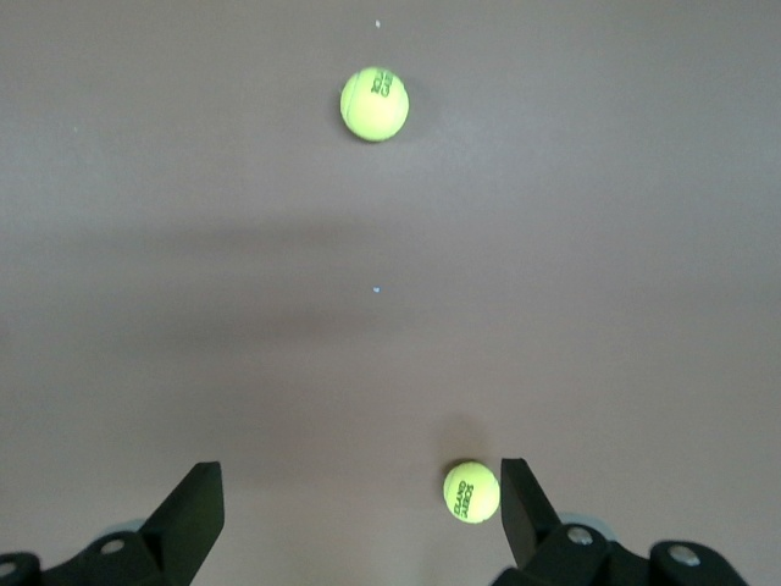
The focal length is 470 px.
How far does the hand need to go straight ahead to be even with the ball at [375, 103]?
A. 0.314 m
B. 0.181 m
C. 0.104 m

A.

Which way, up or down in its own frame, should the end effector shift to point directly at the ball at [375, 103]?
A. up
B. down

A.

